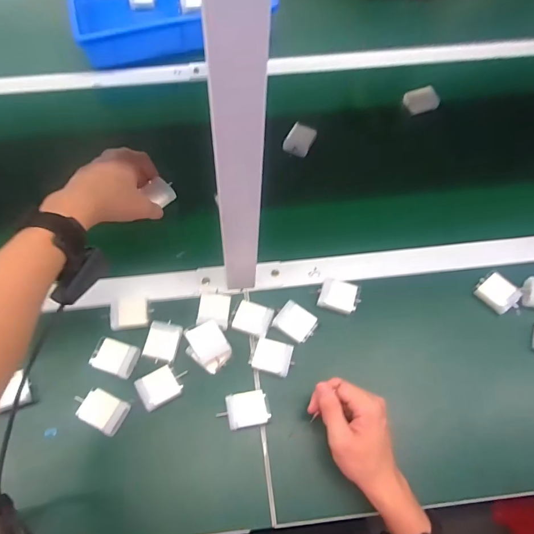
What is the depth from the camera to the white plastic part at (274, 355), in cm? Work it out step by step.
Opposite edges: (252, 353), (290, 364)
True span parallel to the image plane ≈ 5.0 cm
Apparent span = √((290 − 252)² + (364 − 353)²) = 40 px
Focal length ≈ 390 px
Depth = focal length × true span / apparent span = 390 × 5.0 / 40 = 48.8 cm
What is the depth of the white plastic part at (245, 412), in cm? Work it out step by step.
Opposite edges: (225, 414), (267, 405)
True span parallel to the image plane ≈ 5.3 cm
Apparent span = √((267 − 225)² + (414 − 405)²) = 43 px
Depth = focal length × true span / apparent span = 390 × 5.3 / 43 = 48.1 cm
